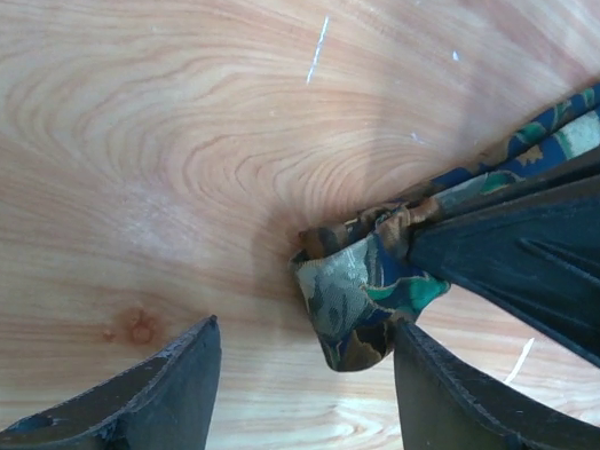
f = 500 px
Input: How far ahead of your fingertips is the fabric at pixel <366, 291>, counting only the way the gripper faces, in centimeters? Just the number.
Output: 1.0
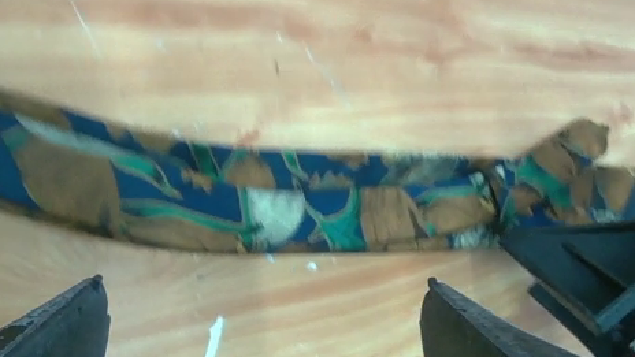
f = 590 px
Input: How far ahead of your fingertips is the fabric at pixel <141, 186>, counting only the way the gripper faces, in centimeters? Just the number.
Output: 9.3
